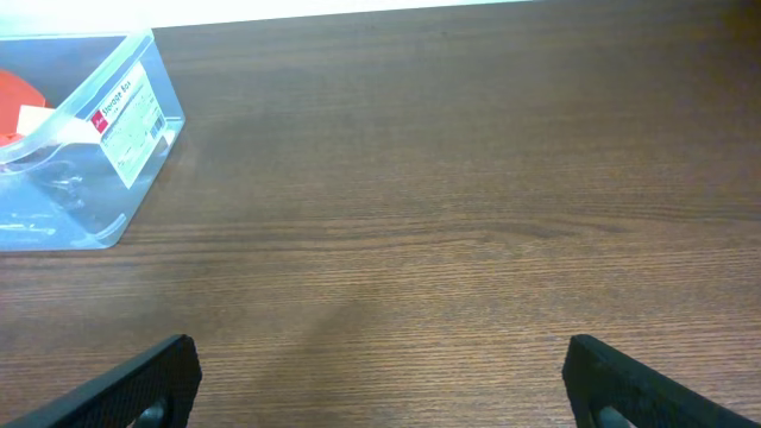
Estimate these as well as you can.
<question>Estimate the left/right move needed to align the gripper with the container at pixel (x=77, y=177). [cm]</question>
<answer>Approximately 18.9 cm left.</answer>
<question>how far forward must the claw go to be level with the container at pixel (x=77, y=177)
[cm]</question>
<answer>The container at pixel (x=77, y=177): 15.4 cm.</answer>
